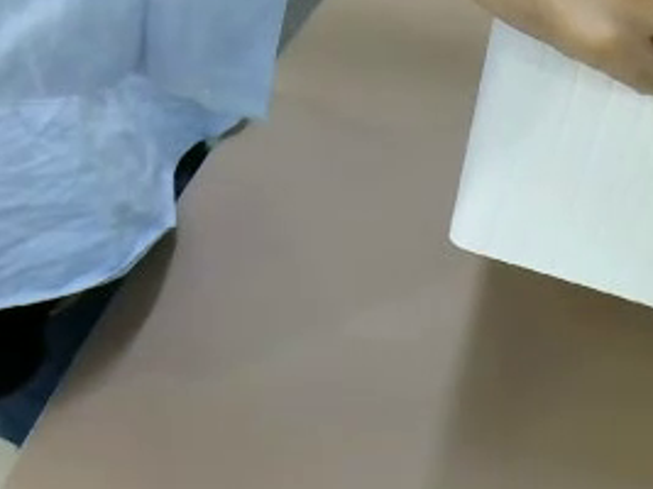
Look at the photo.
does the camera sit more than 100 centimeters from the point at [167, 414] no
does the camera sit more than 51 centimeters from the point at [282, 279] yes
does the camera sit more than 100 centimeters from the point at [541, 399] no
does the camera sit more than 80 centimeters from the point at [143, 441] no
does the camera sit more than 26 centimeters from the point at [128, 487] yes
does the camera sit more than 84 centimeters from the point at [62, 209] no
